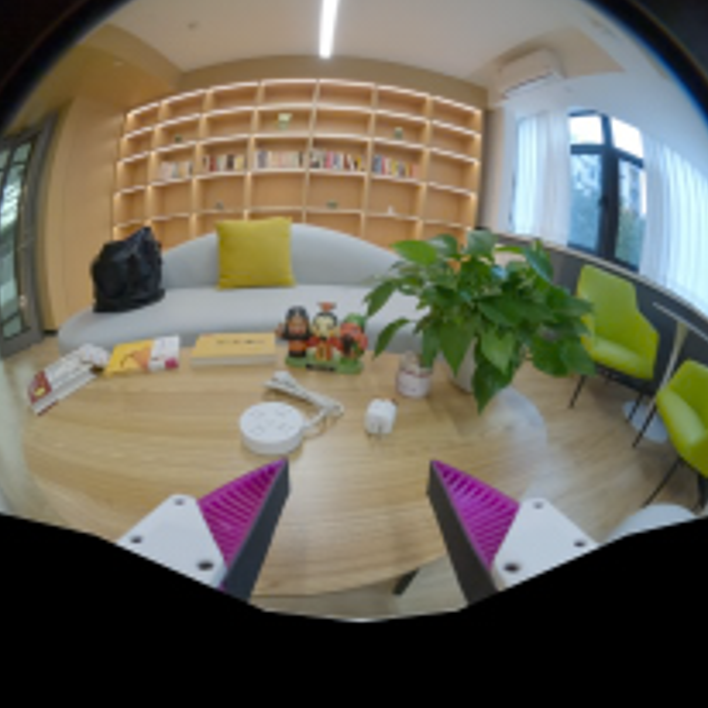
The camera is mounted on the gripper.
How far away from the viewer does point 524,273 sit? Tell me briefly.
Depth: 0.46 metres.
Which is farther away in this picture, point 616,314 or point 149,190? Tell me briefly.
Point 149,190 is the more distant one.
I'd like the distance from the camera to point 561,451. Tell me briefly.
Point 561,451 sits about 1.05 metres away.
How far are point 548,177 and point 149,190 from each other? Tell me briefly.
Around 3.82 metres, point to point.
Which sits closer to the camera, point 472,156 or point 548,177, in this frame? Tell me briefly.
The nearer one is point 548,177.
What distance separates point 348,194 from the camera? Tell me briefly.
The depth is 2.61 metres.
